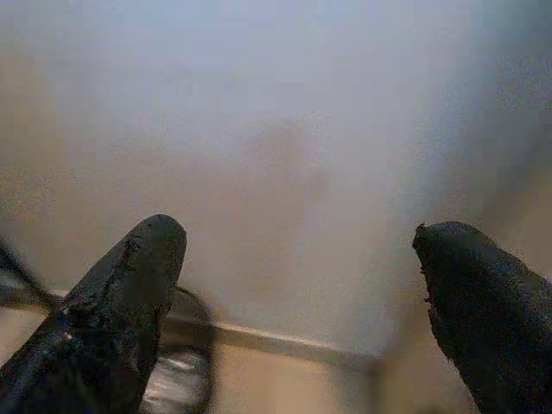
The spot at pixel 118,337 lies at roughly 6 cm from the camera.
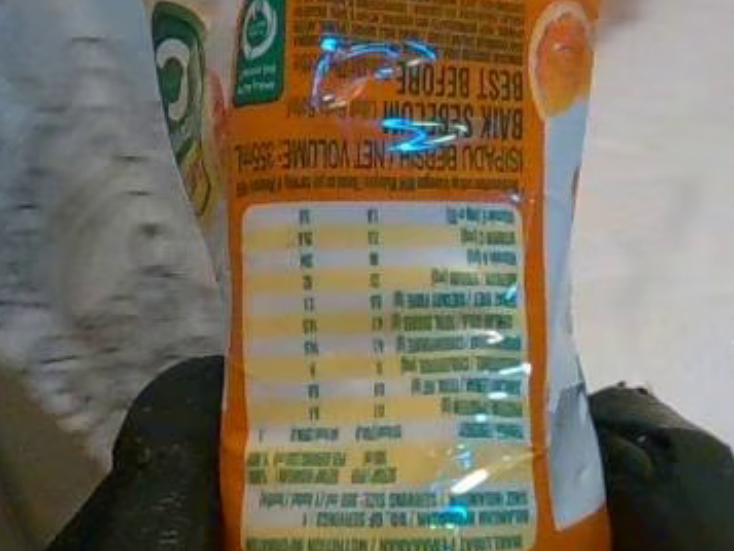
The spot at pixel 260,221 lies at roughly 7 cm from the camera.
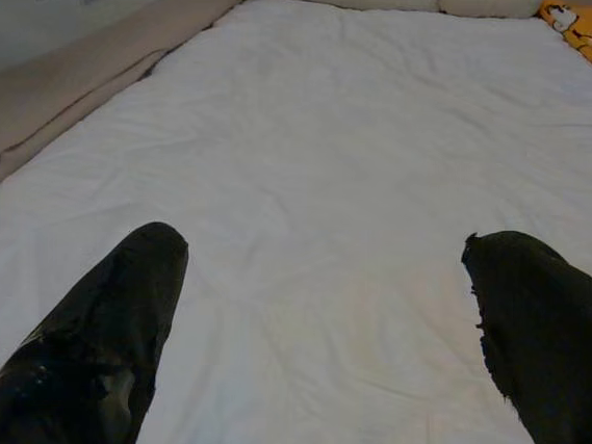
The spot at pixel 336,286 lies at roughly 32 cm from the camera.
